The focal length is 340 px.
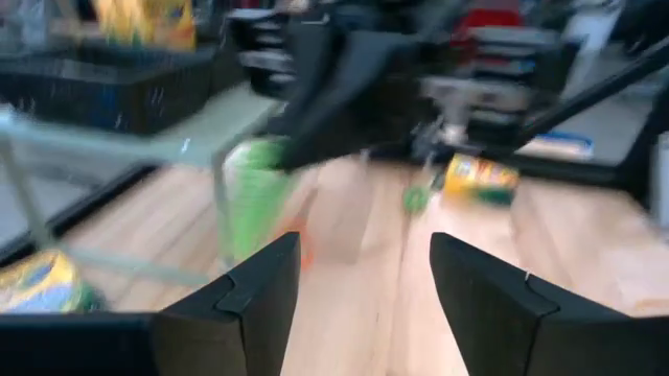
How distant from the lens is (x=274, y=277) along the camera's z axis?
78 mm

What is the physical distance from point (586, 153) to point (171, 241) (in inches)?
26.93

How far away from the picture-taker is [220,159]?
0.27 meters

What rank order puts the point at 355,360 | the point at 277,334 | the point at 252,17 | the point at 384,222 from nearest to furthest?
1. the point at 277,334
2. the point at 252,17
3. the point at 355,360
4. the point at 384,222

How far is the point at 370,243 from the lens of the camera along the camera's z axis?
0.40 m

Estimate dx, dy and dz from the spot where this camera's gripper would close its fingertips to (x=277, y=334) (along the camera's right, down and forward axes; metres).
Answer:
(-0.024, 0.015, -0.029)

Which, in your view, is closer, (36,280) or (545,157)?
(36,280)

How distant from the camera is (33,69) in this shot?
25.0 centimetres

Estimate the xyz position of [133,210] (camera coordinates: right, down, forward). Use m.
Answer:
(-0.267, 0.025, 0.440)

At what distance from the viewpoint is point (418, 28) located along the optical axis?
17.9cm

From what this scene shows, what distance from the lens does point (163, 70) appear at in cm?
25.7

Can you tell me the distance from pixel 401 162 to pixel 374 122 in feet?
1.36

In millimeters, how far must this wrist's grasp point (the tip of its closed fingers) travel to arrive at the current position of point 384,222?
333

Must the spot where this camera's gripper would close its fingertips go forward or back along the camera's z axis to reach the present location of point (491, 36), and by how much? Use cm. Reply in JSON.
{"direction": "forward", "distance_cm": 3.9}

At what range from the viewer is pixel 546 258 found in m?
0.39

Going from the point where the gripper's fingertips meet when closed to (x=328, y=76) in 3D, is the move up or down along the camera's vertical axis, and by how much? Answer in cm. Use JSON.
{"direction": "up", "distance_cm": 7.8}

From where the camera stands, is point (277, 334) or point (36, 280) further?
point (36, 280)

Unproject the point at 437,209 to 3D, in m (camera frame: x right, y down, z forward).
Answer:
(0.138, 0.025, 0.467)

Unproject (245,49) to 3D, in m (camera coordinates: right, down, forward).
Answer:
(-0.061, -0.093, 0.222)

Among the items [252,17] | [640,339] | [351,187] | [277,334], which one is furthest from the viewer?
[351,187]

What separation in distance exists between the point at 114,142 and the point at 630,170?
0.67m

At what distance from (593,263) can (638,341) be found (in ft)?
1.44

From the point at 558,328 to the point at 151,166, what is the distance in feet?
1.88

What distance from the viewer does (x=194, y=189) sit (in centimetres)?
48.9

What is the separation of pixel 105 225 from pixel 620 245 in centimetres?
64.0

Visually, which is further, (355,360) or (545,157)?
(545,157)

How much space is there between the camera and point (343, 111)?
0.15 meters
